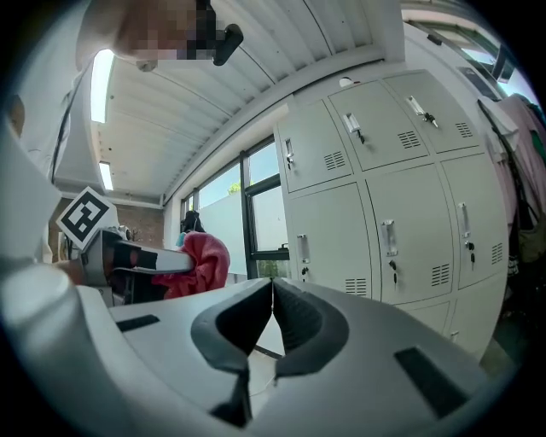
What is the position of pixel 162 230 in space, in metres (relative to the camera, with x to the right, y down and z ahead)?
(-3.297, 0.398, 3.158)

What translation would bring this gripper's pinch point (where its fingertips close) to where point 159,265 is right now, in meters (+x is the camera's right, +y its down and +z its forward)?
(-0.123, 0.003, 0.007)

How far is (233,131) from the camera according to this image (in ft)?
4.966

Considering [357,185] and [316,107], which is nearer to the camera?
[357,185]

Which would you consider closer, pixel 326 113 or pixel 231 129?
pixel 326 113

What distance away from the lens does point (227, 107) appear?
1327 millimetres

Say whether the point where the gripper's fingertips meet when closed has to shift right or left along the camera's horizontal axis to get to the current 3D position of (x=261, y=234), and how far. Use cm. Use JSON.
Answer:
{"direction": "left", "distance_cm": 13.0}

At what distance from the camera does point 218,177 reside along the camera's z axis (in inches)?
86.14

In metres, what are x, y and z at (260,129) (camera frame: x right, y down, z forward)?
(-0.155, -1.097, 1.437)

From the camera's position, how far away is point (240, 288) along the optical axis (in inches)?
3.31

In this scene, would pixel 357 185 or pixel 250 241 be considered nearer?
pixel 357 185

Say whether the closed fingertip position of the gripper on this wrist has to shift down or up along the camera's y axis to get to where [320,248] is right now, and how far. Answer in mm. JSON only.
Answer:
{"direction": "down", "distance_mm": 62}

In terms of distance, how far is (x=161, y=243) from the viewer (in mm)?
3081

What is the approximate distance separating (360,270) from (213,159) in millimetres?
2200

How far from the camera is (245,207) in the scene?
1.606 meters

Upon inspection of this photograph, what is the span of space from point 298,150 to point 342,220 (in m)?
0.348

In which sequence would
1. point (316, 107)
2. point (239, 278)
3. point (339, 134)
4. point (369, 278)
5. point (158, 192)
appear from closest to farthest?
point (369, 278), point (339, 134), point (316, 107), point (239, 278), point (158, 192)

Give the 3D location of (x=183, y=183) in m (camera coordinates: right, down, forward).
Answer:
(-1.941, -0.733, 2.444)

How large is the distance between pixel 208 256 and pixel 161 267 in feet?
0.192

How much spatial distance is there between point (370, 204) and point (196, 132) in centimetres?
229.3

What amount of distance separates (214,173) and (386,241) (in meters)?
2.537

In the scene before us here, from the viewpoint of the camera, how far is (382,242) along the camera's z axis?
325 mm

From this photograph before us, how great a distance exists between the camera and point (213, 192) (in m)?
2.251

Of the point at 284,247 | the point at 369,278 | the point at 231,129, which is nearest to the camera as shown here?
the point at 369,278

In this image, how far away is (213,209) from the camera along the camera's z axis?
7.149 feet

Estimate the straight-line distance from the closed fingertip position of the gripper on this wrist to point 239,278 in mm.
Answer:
2032

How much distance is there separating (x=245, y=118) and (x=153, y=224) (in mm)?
3849
